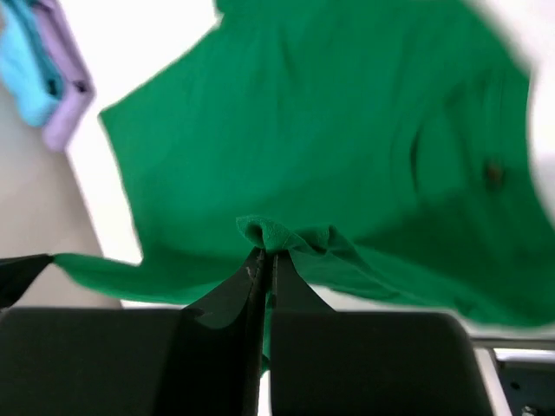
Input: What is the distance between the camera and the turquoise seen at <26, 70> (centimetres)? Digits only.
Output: 64.8
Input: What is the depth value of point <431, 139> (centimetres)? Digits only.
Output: 26.0
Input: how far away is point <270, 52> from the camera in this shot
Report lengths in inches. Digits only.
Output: 13.3
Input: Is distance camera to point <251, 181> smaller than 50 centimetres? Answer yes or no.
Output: Yes
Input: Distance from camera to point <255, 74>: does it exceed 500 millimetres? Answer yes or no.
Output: No
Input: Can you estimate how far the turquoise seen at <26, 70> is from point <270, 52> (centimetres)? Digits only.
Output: 58.5
